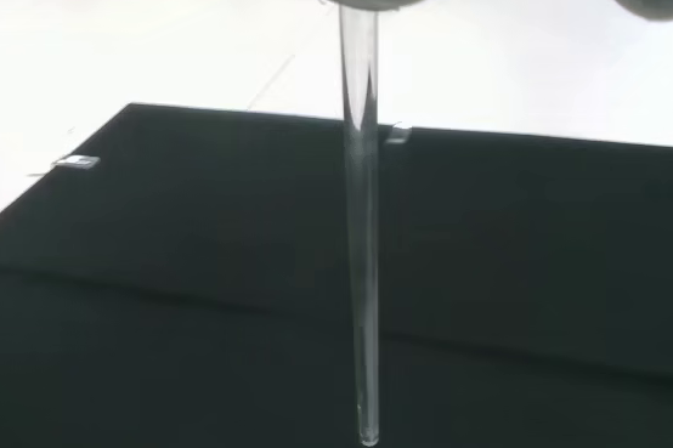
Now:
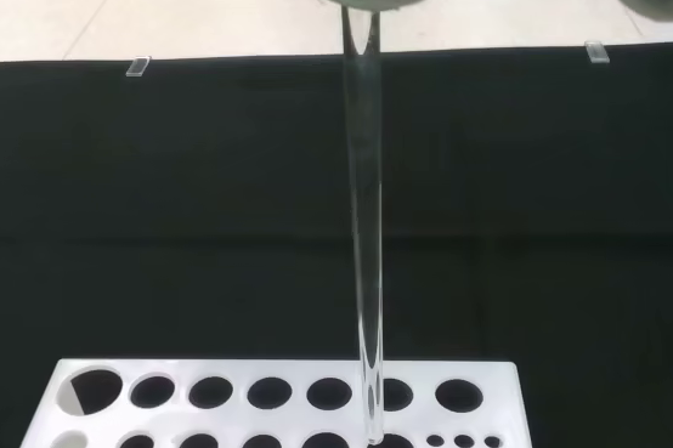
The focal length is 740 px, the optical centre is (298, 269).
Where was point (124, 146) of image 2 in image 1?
[390, 222]
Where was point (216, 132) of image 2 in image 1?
[490, 219]
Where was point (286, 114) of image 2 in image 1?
[567, 207]
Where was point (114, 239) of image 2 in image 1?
[389, 330]
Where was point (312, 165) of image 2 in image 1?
[607, 274]
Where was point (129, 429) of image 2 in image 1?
out of view
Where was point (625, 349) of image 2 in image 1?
out of view
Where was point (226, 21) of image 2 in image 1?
[425, 69]
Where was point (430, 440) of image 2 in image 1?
out of view
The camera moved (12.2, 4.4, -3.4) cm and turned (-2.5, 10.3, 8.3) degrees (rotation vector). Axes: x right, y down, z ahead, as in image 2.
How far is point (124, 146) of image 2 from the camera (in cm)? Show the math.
Same point in image 1: (390, 222)
Lens distortion: small
Without the rotation = (390, 222) rotated by (2.5, -10.3, -8.3) degrees = (247, 187)
Shift in x = 247 - 124 = 123 px
Pixels from centre = 247 - 298 = -51 px
Depth = (focal length · move right - pixels from centre · move ahead) / shift = (740 · 12.2 - (-51) · (-3.4)) / 123 = (9028 - 173.4) / 123 = 8854.6 / 123 = 72.0 cm
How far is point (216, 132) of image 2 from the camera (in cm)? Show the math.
Same point in image 1: (490, 219)
Lens distortion: small
Without the rotation = (490, 219) rotated by (2.5, -10.3, -8.3) degrees = (343, 171)
Shift in x = 343 - 216 = 127 px
Pixels from centre = 343 - 298 = 45 px
Depth = (focal length · move right - pixels from centre · move ahead) / shift = (740 · 12.2 - 45 · (-3.4)) / 127 = (9028 - (-153)) / 127 = 9181 / 127 = 72.3 cm
